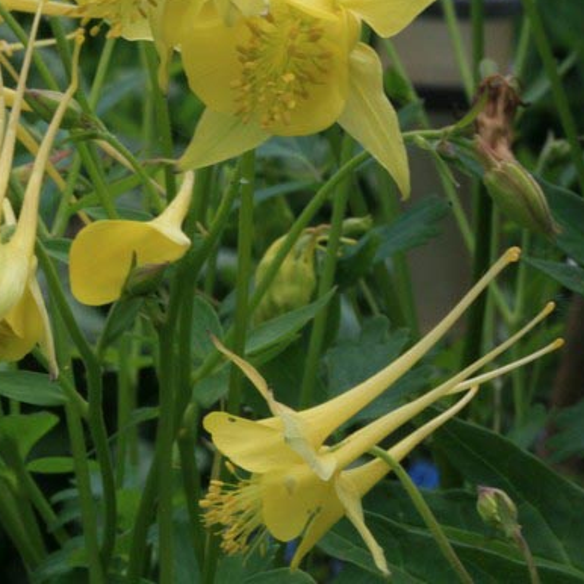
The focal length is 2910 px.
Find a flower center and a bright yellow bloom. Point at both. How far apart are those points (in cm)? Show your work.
Flower center: at (280, 64), depth ≈ 54.0 cm
Bright yellow bloom: at (301, 56), depth ≈ 53.9 cm
Offset across the image ≈ 0.4 cm
Depth offset = 54.0 - 53.9 = 0.1 cm
Total distance = √(offset across the image² + depth offset²) = √(0.4² + 0.1²) = 0.4 cm
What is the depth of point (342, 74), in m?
0.541
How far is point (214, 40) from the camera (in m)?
0.540
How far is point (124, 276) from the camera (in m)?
0.543
